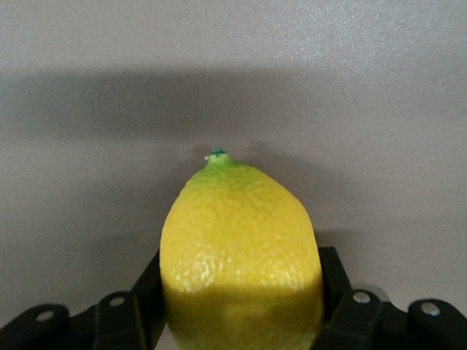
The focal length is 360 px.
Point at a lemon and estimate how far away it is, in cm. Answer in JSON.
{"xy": [239, 264], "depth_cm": 11.0}
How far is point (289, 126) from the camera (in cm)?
15.7
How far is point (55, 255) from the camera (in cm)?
16.6
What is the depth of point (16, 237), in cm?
16.4
